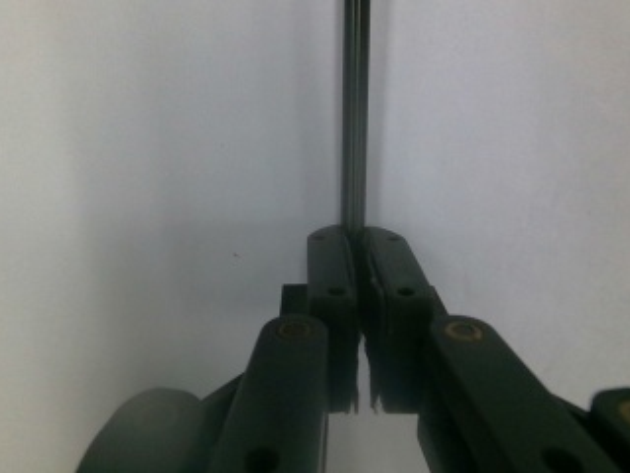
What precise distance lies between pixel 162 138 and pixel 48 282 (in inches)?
1.99

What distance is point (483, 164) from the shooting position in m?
0.106

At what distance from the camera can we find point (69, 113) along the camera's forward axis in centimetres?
10.8

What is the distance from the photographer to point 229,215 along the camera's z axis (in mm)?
111

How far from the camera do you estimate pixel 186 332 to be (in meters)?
0.115

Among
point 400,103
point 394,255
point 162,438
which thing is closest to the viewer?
point 162,438

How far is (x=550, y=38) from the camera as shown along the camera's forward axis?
10.1 cm

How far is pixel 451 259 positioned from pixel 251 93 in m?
0.066

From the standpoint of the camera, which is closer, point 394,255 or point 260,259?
point 394,255

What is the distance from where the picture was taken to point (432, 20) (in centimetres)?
10.2

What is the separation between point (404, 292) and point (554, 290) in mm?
60

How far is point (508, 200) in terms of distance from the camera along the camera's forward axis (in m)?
0.107

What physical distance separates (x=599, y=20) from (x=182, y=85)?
10.2 cm

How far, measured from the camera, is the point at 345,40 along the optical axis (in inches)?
4.06

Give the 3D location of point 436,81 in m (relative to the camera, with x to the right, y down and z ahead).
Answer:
(0.029, -0.038, 0.104)

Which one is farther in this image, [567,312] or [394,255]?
[567,312]

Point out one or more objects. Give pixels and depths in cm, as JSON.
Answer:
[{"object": "rod", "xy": [353, 119], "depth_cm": 10.5}]

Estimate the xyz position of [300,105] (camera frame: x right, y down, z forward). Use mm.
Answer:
(-4, -33, 106)
